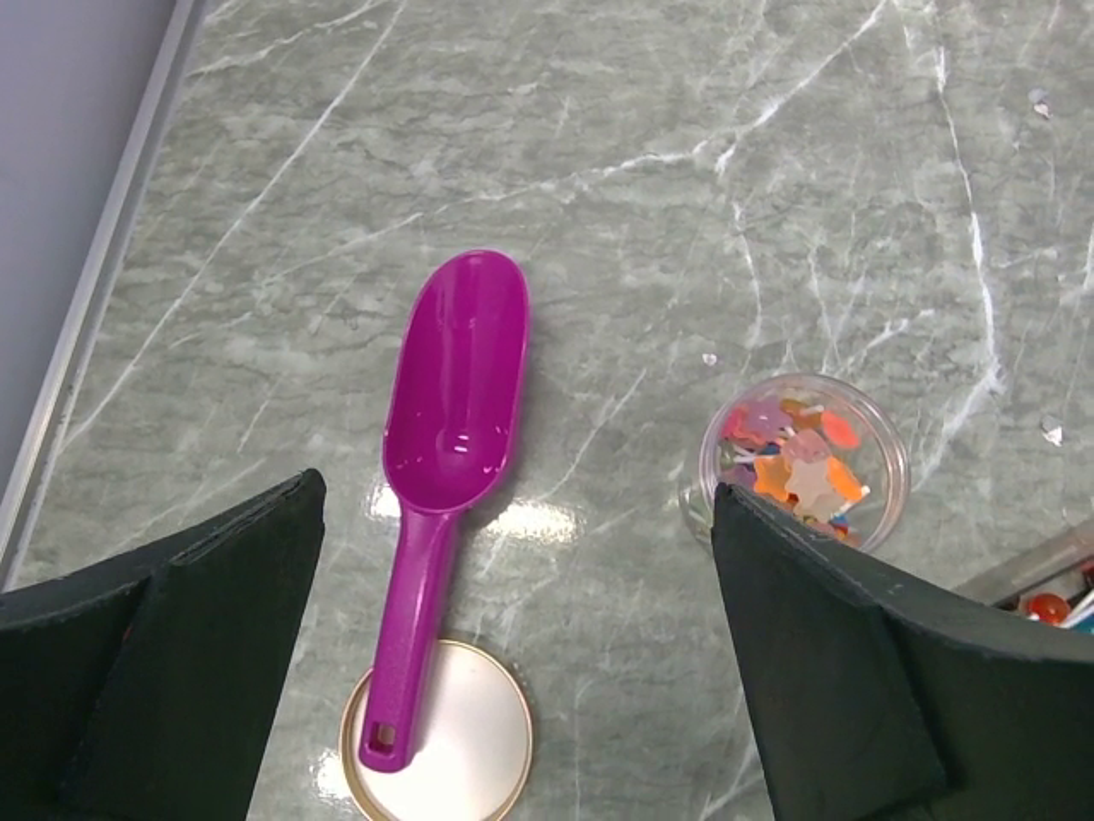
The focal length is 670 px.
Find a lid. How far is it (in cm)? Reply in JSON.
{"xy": [469, 768], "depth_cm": 29.8}
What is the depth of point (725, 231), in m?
0.364
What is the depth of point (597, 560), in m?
0.322
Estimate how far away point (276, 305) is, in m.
0.358
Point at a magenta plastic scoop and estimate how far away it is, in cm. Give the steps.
Pixel: (453, 414)
Opposite edges: (385, 772), (486, 251)
Span in the image = sqrt((486 - 385)**2 + (772 - 251)**2) = 531 px
Real span ~ 22.9 cm
Distance from the camera = focal length * real span / span in the image = 670 * 22.9 / 531 = 28.9 cm
